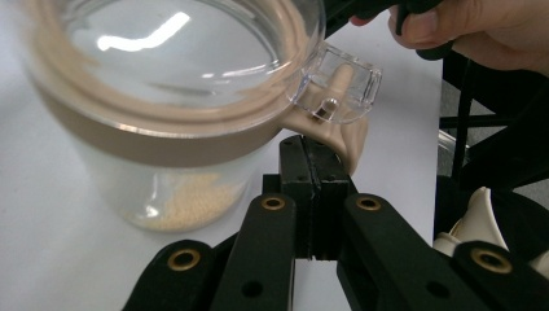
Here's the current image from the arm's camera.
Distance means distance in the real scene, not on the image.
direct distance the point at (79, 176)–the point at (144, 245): 48 mm.
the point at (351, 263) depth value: 75 mm.
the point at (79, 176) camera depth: 139 mm.
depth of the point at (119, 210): 137 mm.
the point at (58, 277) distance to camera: 118 mm.
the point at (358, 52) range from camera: 259 mm.
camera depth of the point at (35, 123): 144 mm.
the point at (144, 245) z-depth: 134 mm.
